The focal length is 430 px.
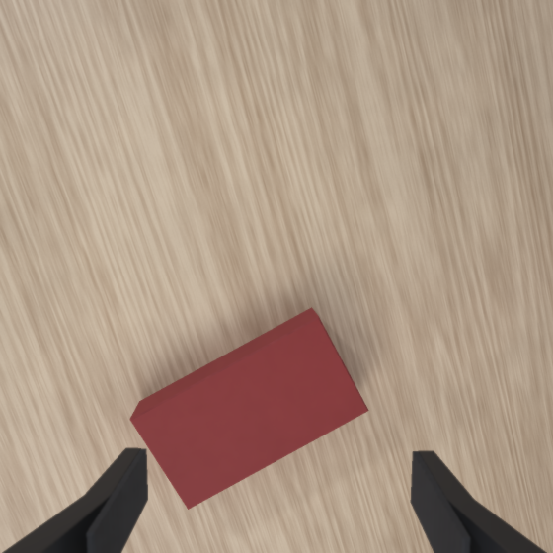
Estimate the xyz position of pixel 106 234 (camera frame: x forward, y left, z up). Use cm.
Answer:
(21.1, 8.4, 2.1)

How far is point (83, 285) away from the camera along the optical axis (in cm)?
21.3

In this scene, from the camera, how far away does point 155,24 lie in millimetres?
199

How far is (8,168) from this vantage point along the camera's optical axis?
0.665 ft

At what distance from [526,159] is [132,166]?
20.1cm

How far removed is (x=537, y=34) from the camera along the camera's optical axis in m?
0.214

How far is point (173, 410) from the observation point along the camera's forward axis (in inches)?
8.00

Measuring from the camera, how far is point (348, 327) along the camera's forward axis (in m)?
0.227

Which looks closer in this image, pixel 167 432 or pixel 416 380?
pixel 167 432

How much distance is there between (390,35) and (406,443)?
0.214m

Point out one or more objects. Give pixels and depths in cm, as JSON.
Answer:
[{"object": "box", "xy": [248, 408], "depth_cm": 20.6}]

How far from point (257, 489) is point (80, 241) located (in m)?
0.162

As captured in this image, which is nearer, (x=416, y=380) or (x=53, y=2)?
(x=53, y=2)

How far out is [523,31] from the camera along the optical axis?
0.214 metres

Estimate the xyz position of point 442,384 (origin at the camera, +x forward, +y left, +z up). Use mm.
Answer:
(237, -92, -60)

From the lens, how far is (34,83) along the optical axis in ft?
0.651
